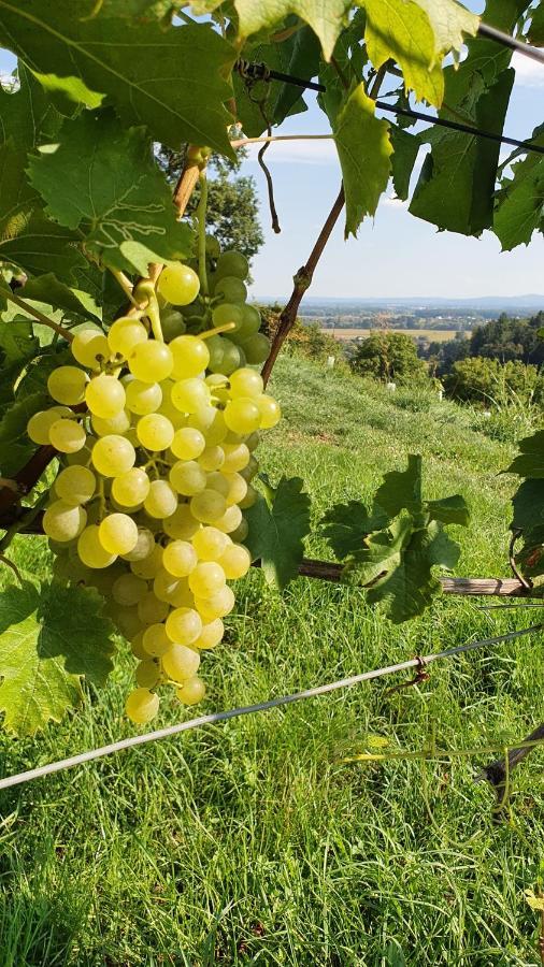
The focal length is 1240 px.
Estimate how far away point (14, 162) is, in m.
0.518
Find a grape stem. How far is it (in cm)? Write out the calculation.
Location: (202, 233)
Edges: (202, 171), (203, 294)
Apparent span = sqrt((203 - 202)**2 + (294 - 171)**2) = 123 px
True span ~ 4.9 cm
Distance = focal length * true span / apparent span = 1240 * 4.9 / 123 = 49.4 cm
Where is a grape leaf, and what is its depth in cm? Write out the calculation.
Location: (111, 193)
Edges: (61, 131), (167, 260)
Apparent span = sqrt((167 - 61)**2 + (260 - 131)**2) = 167 px
True span ~ 6.3 cm
Distance = focal length * true span / apparent span = 1240 * 6.3 / 167 = 46.8 cm
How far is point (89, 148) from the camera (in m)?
0.466
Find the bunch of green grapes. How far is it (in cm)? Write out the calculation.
Location: (157, 485)
Edges: (154, 713), (163, 272)
Apparent span = sqrt((163 - 154)**2 + (713 - 272)**2) = 441 px
True span ~ 17.8 cm
Distance = focal length * true span / apparent span = 1240 * 17.8 / 441 = 50.0 cm
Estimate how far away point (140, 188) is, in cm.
47.0
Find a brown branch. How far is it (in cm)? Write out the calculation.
Location: (311, 262)
Edges: (266, 383), (386, 65)
Apparent span = sqrt((386 - 266)**2 + (383 - 65)**2) = 340 px
True span ~ 17.4 cm
Distance = focal length * true span / apparent span = 1240 * 17.4 / 340 = 63.5 cm
